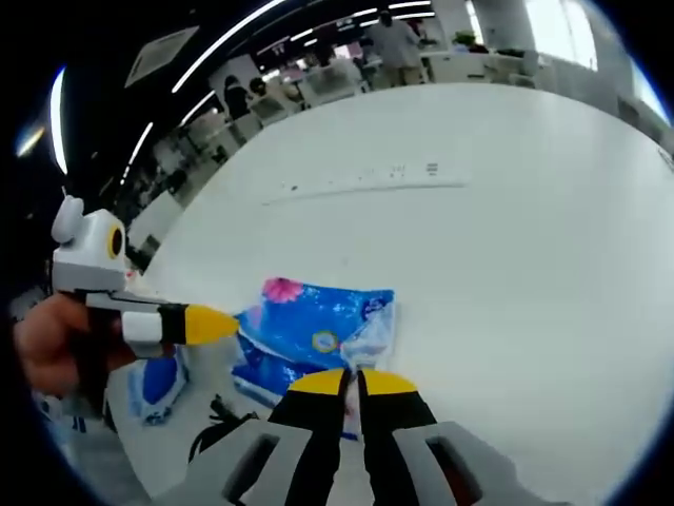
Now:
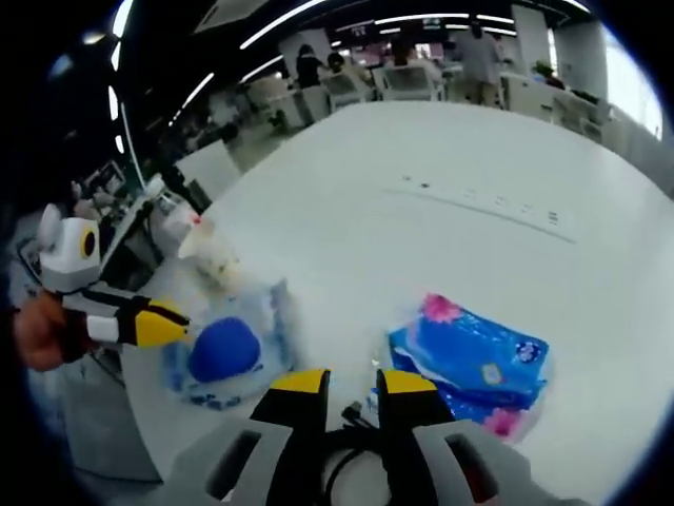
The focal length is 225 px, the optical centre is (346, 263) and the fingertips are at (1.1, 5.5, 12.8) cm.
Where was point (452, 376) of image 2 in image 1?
[283, 349]
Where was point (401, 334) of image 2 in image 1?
[243, 317]
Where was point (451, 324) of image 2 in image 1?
[295, 301]
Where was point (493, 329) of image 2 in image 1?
[337, 295]
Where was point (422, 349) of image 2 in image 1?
[259, 328]
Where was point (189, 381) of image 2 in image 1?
[144, 405]
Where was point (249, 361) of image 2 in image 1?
[172, 378]
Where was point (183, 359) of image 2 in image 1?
[140, 389]
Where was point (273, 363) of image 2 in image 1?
[183, 375]
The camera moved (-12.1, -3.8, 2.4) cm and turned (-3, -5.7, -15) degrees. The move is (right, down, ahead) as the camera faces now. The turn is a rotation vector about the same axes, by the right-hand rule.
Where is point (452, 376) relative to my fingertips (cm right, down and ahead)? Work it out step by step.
In image 1: (283, 349)
Lens distortion: too large to triangulate
Estimated depth ≈ 13.3 cm
Right of the camera ≈ 7.6 cm
Down from the camera ≈ 8.1 cm
From the fingertips = (right, down, depth) − fingertips = (7.6, 8.1, 13.3) − (1.1, 5.5, 12.8) = (6.5, 2.6, 0.5) cm
Would the fingertips close on that exact spot? no
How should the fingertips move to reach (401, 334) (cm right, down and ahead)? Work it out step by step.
In image 1: (243, 317)
Lens distortion: too large to triangulate
Estimated depth ≈ 15.7 cm
Right of the camera ≈ 4.1 cm
Down from the camera ≈ 5.2 cm
From the fingertips = (right, down, depth) − fingertips = (4.1, 5.2, 15.7) − (1.1, 5.5, 12.8) = (3.0, -0.3, 2.9) cm
Would the fingertips close on that exact spot? no
